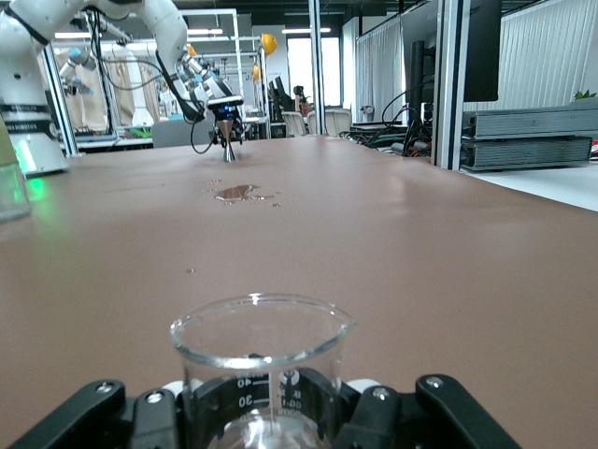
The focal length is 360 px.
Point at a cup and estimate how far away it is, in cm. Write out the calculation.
Location: (287, 383)
Opposite edges: (184, 371), (338, 371)
Apparent span = 338 − 184 = 154 px
Real span ≈ 4.4 cm
Depth = focal length × real span ÷ apparent span = 360 × 4.4 ÷ 154 = 10.3 cm
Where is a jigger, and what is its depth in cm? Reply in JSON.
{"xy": [225, 125], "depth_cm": 108.0}
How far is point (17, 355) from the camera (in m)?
0.23
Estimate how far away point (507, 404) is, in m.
0.17
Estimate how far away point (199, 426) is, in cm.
9.1
